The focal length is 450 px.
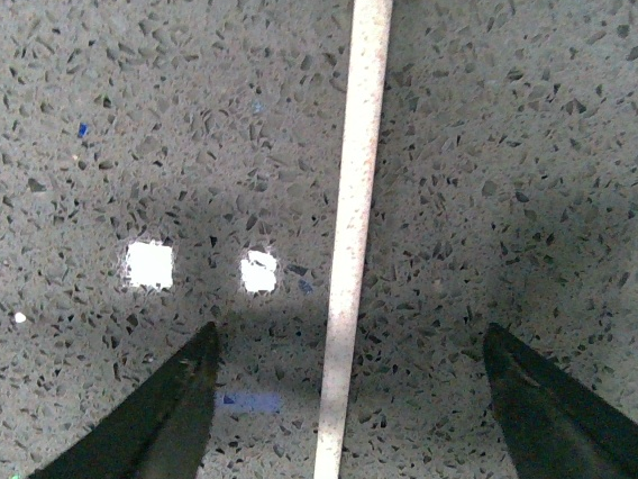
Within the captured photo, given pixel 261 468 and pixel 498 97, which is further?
pixel 261 468

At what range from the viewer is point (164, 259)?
9.8 cm

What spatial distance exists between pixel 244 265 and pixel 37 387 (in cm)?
6.0

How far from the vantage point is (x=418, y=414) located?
10.7 centimetres

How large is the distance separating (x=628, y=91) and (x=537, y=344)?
0.056 metres

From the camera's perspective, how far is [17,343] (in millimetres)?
103

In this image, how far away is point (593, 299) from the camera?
0.101 m

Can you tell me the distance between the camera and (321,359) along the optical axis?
0.340 feet

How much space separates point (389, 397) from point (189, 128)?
7.6 centimetres

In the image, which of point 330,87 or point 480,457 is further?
point 480,457

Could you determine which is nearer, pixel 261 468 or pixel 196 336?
pixel 196 336

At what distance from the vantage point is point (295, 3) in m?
0.085

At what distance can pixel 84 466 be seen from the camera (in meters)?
0.060

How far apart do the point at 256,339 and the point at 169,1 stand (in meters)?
0.073

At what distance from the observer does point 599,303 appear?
0.332 ft

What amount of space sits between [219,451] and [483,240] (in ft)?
0.264

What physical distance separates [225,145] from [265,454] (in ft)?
0.246

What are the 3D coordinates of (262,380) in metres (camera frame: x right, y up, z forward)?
(-0.013, -0.033, 0.105)

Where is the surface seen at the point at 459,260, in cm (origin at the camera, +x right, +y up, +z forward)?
(3.1, -0.4, 9.8)

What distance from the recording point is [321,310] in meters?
0.101

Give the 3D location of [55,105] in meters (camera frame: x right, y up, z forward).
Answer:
(-0.054, 0.028, 0.090)
